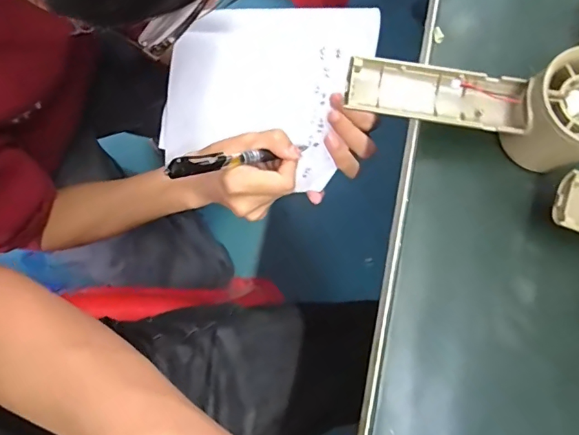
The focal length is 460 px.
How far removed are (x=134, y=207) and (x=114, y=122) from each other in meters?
0.351

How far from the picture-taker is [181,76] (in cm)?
48.1

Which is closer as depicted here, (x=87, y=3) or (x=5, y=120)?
(x=87, y=3)

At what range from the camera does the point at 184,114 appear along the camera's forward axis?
19.39 inches

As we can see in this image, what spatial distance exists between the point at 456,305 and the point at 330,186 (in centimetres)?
55.5

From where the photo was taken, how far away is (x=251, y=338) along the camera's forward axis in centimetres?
44.4

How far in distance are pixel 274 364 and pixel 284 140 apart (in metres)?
0.216

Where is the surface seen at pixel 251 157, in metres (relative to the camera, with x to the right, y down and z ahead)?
(-0.033, -0.052, 0.397)

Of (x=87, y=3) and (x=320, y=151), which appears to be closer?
(x=87, y=3)

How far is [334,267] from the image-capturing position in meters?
0.827

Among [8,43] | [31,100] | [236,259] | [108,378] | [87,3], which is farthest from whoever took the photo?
[236,259]

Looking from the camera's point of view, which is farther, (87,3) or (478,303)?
(478,303)

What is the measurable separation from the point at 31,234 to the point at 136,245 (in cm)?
24.9

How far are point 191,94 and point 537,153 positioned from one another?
0.341 metres

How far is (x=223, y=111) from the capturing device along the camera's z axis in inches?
18.84

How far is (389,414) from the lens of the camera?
0.852ft

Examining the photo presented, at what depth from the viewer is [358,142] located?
15.94 inches

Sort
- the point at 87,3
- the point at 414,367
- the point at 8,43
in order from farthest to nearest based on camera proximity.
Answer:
the point at 8,43 > the point at 414,367 > the point at 87,3

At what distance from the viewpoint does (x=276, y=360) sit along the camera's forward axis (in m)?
0.448

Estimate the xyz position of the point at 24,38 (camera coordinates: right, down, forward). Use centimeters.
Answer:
(-21.1, -14.2, 36.4)

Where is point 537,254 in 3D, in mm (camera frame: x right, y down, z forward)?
(151, 23, 279)

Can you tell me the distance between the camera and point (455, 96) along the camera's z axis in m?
0.276
